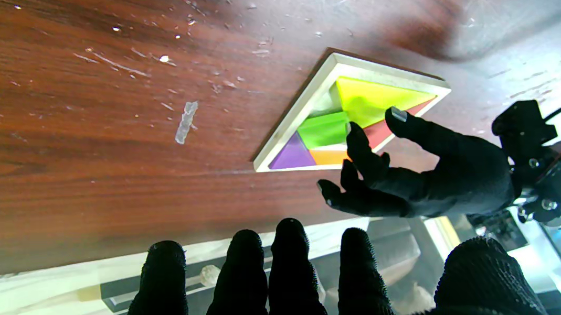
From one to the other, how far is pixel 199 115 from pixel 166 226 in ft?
0.86

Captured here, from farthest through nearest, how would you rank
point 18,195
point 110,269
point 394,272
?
point 394,272 > point 110,269 > point 18,195

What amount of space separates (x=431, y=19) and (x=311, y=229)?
58.9 cm

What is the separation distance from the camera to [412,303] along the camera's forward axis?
0.80 metres

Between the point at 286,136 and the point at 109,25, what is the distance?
16.9cm

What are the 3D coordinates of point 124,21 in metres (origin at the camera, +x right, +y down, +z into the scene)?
(-0.081, -0.071, 0.156)

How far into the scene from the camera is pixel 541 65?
319 millimetres

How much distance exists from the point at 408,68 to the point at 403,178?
0.341ft

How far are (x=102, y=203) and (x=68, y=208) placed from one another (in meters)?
0.03

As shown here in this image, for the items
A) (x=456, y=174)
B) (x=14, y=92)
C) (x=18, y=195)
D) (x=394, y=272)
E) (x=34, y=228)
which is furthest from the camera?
(x=394, y=272)

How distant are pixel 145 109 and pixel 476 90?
35.3cm

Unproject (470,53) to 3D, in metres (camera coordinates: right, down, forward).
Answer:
(0.179, -0.098, 0.264)

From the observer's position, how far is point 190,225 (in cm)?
46.0

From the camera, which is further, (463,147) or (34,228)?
(34,228)

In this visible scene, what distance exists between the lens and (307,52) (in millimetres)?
209

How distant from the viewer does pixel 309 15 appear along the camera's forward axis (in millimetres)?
182

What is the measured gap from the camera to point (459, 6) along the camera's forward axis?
208mm

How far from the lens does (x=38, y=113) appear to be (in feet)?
0.63

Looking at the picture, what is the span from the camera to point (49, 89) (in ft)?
0.59

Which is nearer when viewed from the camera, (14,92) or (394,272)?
(14,92)

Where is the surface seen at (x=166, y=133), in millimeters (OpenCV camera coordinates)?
(-94, -20, 245)

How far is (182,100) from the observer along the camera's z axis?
21.8cm
